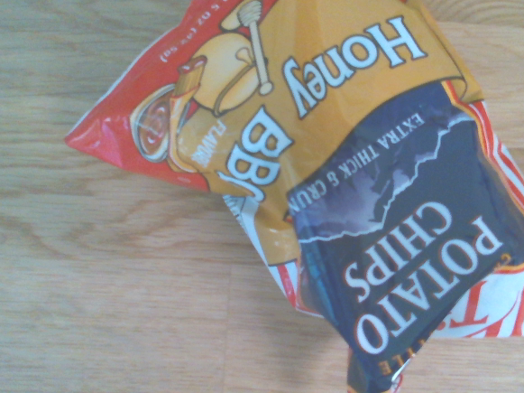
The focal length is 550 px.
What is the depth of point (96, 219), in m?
0.20
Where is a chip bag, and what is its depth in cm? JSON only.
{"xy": [307, 95], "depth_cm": 15.5}
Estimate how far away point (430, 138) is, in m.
0.16
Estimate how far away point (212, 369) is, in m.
0.20
